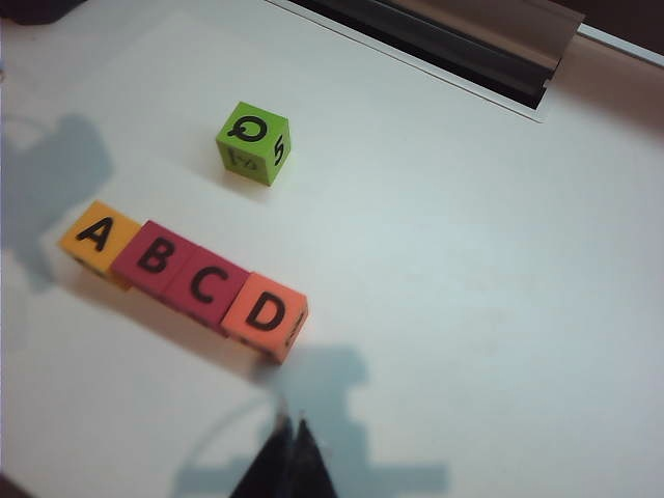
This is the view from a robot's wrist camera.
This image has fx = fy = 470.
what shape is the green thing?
a cube
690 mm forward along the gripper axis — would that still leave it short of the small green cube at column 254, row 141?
Nope.
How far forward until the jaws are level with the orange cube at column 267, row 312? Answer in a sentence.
The approach depth from the fingertips to the orange cube at column 267, row 312 is about 227 mm.
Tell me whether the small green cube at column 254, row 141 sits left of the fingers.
Yep.
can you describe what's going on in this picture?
some colorful lettered blocks are sitting on a pale, smooth surface, with four lined up in a row and one off by itself. there are shadows on the surface, and a dark pointed thing pokes in from the bottom edge.
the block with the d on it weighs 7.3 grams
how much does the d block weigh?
7.3 grams
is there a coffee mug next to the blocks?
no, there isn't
